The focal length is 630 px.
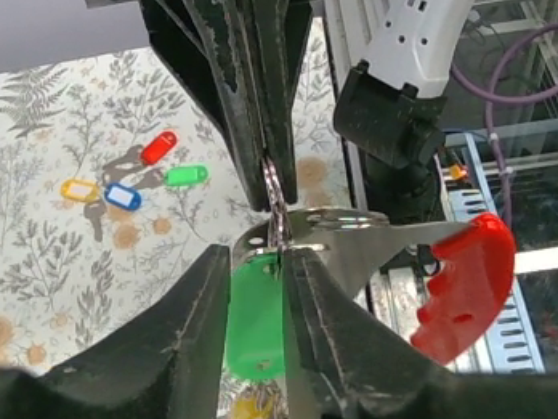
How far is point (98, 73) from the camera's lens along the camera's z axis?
2.611 feet

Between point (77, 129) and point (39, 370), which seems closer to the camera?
point (39, 370)

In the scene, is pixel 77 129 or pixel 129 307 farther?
pixel 77 129

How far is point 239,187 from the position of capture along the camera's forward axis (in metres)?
0.666

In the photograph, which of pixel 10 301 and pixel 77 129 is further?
pixel 77 129

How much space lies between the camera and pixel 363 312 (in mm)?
101

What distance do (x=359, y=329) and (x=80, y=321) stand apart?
564 millimetres

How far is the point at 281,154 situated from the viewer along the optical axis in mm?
147

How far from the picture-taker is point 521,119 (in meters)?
0.659

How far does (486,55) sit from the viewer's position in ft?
2.386

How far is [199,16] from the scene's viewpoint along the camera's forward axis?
14.1cm

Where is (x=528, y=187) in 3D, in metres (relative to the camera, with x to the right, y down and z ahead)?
(0.243, -0.022, 0.612)

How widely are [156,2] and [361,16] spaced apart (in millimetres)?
630

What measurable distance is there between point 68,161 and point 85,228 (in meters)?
0.102

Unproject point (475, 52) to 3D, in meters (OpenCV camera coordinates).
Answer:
(0.232, -0.186, 0.733)

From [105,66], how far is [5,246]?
10.63 inches

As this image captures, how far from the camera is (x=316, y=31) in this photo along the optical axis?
772 mm
